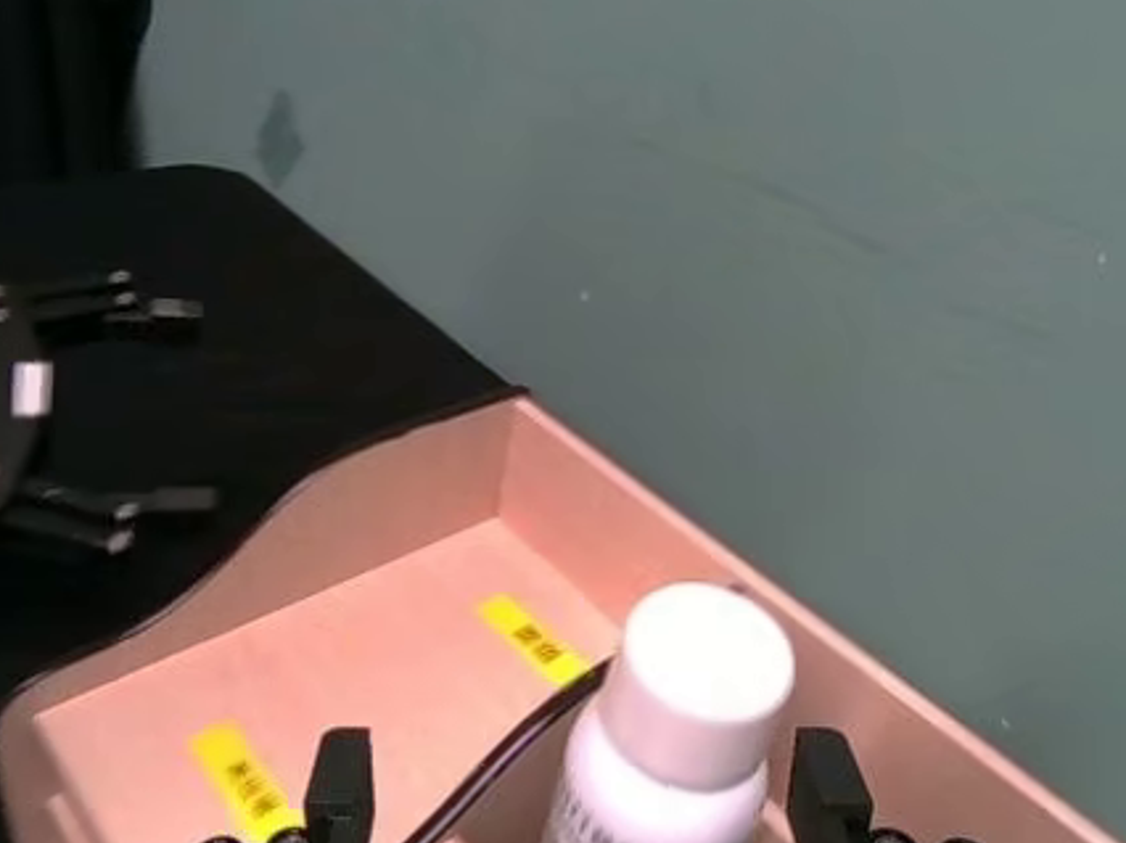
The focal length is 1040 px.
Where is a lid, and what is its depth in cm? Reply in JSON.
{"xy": [696, 691], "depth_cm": 19.7}
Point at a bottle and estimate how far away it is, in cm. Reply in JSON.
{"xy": [662, 783], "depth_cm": 20.5}
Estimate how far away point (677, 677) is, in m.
0.198
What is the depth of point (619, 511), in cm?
34.1
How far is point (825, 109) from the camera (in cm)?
42.9
